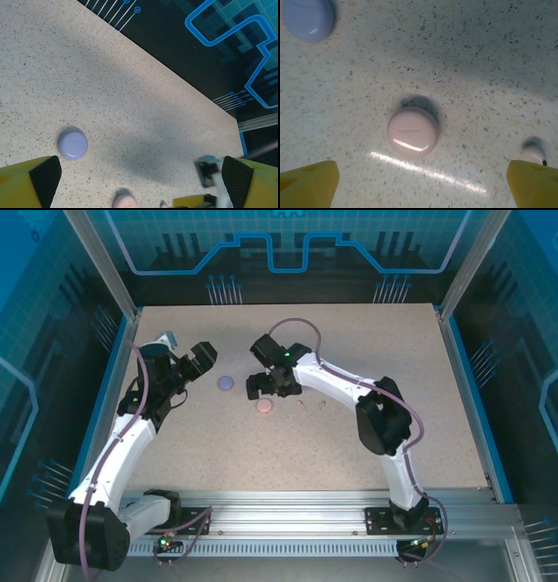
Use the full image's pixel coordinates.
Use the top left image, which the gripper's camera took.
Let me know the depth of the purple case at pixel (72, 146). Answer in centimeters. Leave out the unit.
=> 28.0
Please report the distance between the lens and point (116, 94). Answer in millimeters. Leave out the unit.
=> 408
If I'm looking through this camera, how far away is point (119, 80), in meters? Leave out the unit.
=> 0.433
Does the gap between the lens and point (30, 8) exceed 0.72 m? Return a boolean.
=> False
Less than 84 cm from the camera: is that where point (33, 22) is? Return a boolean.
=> True
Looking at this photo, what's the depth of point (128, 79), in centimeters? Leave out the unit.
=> 45.4
